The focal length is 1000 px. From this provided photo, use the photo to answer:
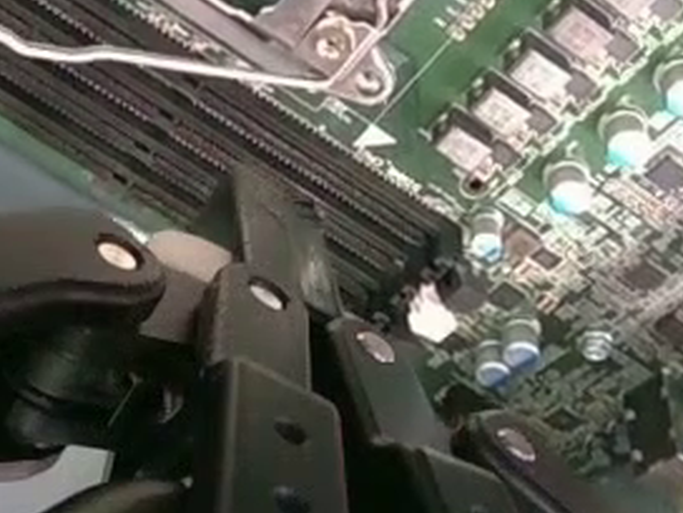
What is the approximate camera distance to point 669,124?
0.677 ft

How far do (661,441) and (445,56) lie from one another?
10.1 centimetres

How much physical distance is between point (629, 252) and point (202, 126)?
0.316 feet

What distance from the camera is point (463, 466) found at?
0.103 m

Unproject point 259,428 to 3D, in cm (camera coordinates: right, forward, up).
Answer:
(-0.7, 8.9, -1.6)

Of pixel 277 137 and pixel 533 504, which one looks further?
pixel 277 137

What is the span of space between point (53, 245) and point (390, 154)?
0.121 meters

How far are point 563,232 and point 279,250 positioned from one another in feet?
0.341

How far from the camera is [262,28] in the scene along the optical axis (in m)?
0.196

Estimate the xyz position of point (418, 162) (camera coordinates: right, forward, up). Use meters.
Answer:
(0.016, 0.216, 0.020)

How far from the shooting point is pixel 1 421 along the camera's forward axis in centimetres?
10.2

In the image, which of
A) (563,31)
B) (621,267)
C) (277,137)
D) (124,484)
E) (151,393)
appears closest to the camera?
(124,484)

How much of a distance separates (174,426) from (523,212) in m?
0.135

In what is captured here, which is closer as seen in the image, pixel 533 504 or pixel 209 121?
pixel 533 504

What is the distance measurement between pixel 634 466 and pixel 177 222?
119 millimetres

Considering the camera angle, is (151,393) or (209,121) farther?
(209,121)

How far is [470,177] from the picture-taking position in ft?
0.713

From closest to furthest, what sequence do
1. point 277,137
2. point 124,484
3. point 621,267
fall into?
point 124,484 < point 277,137 < point 621,267

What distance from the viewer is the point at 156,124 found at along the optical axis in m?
0.212

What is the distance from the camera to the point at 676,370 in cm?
24.7

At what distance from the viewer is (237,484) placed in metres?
0.080

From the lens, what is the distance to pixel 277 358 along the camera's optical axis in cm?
10.9

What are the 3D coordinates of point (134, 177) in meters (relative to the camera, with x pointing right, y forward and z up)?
(-0.047, 0.222, 0.018)
